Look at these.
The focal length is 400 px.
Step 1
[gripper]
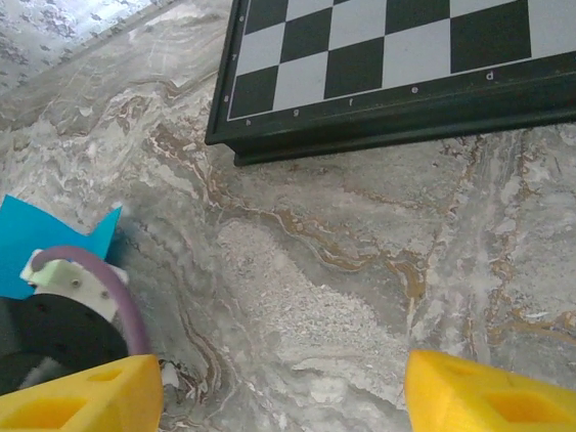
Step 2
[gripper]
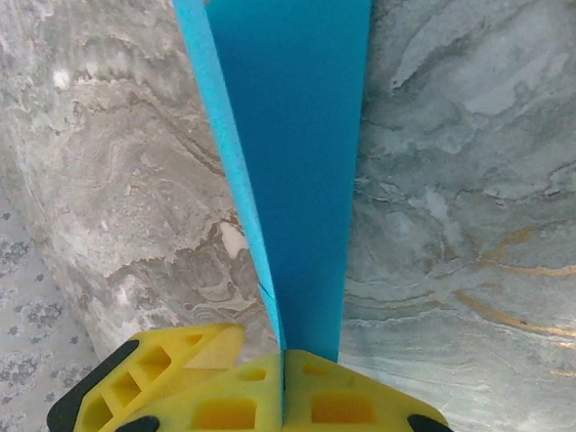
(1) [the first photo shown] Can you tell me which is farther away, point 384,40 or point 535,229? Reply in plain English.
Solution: Point 384,40 lies farther out.
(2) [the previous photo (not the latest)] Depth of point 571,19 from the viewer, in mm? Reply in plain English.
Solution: Roughly 208 millimeters.
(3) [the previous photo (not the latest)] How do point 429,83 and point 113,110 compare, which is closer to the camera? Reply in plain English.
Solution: I'd say point 429,83.
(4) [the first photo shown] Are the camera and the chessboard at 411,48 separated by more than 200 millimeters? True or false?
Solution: true
